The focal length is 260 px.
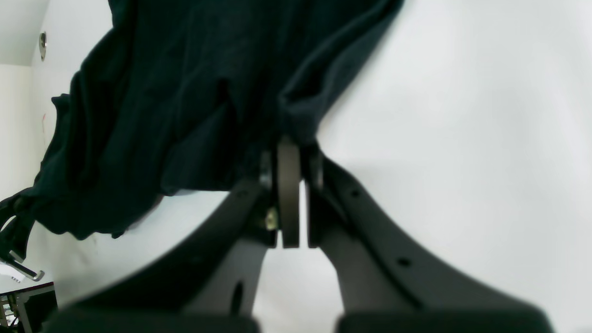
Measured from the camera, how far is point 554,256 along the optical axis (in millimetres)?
123

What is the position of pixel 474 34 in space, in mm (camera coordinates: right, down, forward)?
(95, -71, 140)

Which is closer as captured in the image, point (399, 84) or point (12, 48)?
point (399, 84)

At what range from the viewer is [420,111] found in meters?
0.156

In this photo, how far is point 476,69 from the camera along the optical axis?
0.458ft

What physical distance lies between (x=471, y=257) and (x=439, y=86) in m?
0.097

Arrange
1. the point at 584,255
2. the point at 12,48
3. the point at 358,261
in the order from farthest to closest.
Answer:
the point at 12,48 > the point at 584,255 > the point at 358,261

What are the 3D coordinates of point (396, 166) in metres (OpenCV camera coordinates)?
(0.063, 0.000, 0.164)

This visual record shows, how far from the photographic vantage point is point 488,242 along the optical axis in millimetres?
137

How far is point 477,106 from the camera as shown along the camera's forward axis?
14.0 centimetres

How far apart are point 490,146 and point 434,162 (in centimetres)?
2.8

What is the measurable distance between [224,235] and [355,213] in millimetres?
36

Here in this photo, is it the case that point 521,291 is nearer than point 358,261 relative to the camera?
No

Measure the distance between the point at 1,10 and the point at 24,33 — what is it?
0.058 metres

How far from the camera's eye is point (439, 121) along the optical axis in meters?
0.151

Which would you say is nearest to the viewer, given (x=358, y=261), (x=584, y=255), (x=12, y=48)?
(x=358, y=261)

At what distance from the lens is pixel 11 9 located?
0.616m

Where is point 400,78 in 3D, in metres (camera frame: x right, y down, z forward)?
(0.064, -0.054, 0.161)

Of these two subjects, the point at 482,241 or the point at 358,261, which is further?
the point at 482,241

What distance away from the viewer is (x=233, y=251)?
0.064 m

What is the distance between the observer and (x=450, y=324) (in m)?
0.035

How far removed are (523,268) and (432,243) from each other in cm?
4.2

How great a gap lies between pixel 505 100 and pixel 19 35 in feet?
3.306
